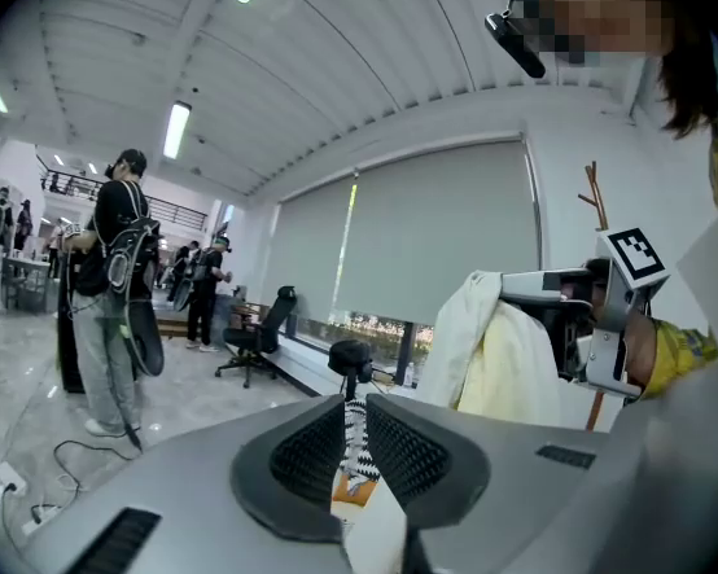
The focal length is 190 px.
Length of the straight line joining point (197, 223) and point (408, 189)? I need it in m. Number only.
4.38
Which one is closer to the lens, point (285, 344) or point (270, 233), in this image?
point (285, 344)
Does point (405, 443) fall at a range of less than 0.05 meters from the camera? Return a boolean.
False
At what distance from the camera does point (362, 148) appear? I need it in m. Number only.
1.96
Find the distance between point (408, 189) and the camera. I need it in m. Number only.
1.73
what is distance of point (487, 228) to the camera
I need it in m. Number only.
1.28
